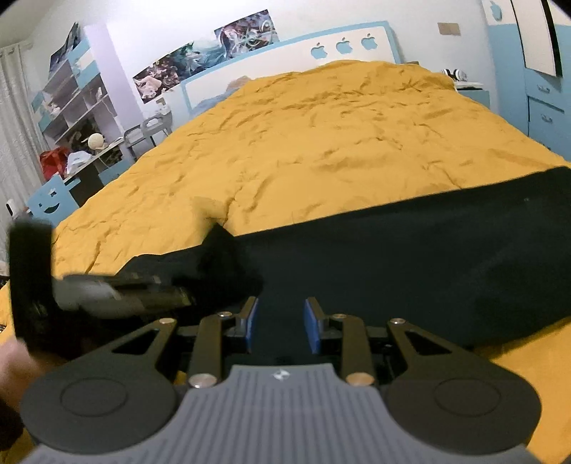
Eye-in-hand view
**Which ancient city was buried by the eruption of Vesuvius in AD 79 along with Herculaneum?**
Pompeii was buried along with Herculaneum.

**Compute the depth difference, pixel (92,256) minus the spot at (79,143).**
-1768mm

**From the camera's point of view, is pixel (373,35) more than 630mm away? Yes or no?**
yes

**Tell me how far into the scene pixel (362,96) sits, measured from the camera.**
982mm

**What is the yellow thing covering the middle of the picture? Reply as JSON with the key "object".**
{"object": "bed cover"}

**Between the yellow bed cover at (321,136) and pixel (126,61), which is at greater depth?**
pixel (126,61)

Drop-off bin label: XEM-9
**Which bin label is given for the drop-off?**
The drop-off bin label is XEM-9.

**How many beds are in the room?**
There is one bed.

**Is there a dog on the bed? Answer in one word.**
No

